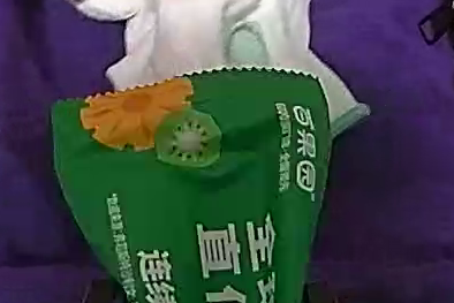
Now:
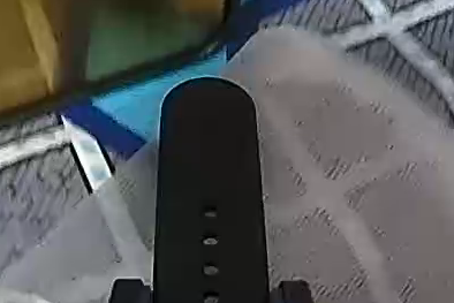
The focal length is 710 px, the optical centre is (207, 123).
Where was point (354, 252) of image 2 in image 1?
out of view
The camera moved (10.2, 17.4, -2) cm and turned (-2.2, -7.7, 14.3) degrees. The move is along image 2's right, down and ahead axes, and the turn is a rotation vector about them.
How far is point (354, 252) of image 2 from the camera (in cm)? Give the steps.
In image 1: out of view, so can't triangulate
Estimated depth ≈ 14.3 cm
